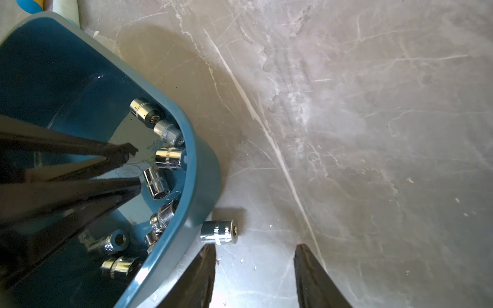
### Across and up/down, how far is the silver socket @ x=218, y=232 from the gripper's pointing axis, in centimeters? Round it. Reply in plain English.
To center the silver socket @ x=218, y=232 on the tool axis, the gripper moves 3 cm to the left and 2 cm down.

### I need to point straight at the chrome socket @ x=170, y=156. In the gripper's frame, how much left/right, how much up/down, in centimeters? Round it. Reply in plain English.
The sideways and vertical offset from the gripper's axis to the chrome socket @ x=170, y=156 is 7 cm to the left and 2 cm up.

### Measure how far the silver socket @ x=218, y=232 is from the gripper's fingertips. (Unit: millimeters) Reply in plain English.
The distance separating the silver socket @ x=218, y=232 from the fingertips is 46 mm.

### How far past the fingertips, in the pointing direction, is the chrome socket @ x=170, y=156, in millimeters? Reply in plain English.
The chrome socket @ x=170, y=156 lies ahead of the gripper tips, along the gripper axis, by 68 mm.

